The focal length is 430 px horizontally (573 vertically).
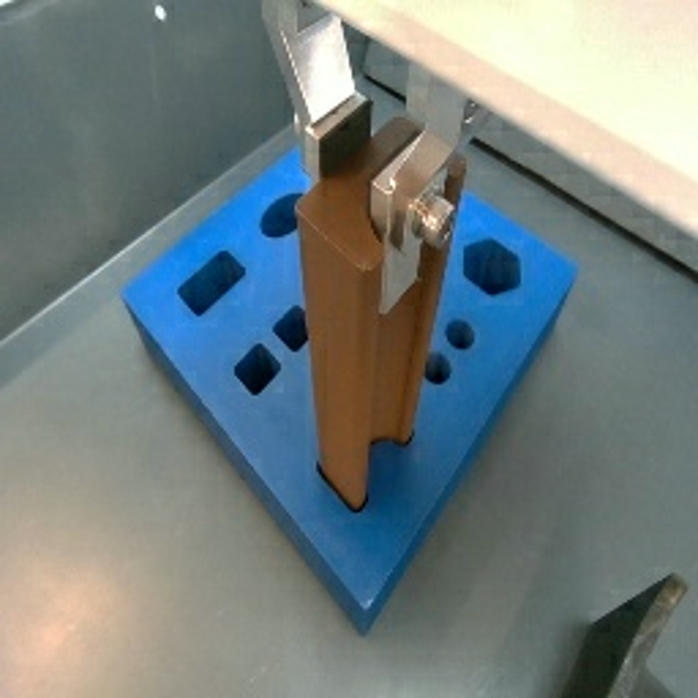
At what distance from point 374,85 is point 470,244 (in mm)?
273

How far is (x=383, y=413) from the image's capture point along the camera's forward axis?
7.98 inches

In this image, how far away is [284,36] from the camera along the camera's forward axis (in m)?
0.11

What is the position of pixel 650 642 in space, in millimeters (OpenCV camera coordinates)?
(130, 92, 177)

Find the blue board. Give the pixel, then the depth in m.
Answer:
(235,317), 0.277 m

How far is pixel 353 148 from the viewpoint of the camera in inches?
5.25

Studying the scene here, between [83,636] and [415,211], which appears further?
[83,636]

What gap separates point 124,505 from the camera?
0.890ft

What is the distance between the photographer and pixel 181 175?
1.322 ft

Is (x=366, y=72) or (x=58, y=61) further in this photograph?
(x=366, y=72)

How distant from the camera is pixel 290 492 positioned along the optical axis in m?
0.22

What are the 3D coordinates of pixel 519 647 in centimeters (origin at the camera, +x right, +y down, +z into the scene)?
(9.8, 12.3, 23.1)

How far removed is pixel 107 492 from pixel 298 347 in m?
0.14

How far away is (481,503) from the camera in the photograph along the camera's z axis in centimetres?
26.9

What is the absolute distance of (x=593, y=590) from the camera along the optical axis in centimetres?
24.4

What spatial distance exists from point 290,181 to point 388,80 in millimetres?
221

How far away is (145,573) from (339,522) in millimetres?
126

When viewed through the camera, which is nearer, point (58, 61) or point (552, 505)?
point (552, 505)
